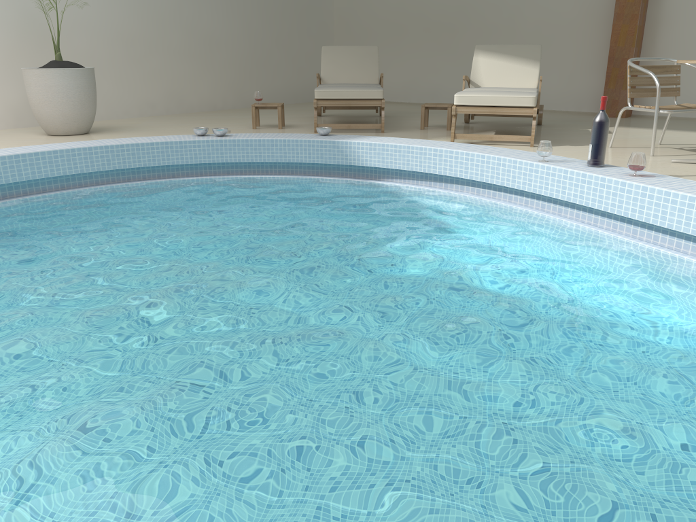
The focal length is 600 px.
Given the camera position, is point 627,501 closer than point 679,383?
Yes

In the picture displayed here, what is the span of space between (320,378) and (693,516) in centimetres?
110

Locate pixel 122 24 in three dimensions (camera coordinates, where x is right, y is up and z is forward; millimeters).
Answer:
(-2754, 2887, 7345)

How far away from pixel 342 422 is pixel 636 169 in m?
2.63

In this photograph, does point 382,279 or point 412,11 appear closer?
point 382,279

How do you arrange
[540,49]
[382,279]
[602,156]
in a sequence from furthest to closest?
1. [540,49]
2. [602,156]
3. [382,279]

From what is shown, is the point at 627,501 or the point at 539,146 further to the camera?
the point at 539,146

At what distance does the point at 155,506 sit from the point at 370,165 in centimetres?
391

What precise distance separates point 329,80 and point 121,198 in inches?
139

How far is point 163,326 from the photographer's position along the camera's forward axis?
7.86 ft

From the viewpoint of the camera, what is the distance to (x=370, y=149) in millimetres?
4997

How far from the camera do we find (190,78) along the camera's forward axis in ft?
27.1

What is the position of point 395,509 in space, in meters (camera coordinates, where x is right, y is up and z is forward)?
(0.11, -0.59, 1.43)

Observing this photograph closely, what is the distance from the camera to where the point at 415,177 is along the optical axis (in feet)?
16.3

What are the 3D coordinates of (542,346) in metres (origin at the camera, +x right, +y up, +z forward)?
(0.72, -0.32, 2.22)

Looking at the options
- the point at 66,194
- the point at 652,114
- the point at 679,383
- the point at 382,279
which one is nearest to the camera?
the point at 679,383

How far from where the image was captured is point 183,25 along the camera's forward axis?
801 centimetres

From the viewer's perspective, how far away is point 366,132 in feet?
20.5

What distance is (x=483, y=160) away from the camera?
4387mm

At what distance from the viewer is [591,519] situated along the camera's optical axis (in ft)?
4.59

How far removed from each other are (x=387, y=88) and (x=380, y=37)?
0.81m

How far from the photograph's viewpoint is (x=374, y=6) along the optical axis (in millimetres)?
9722

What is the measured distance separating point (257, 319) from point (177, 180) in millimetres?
3078
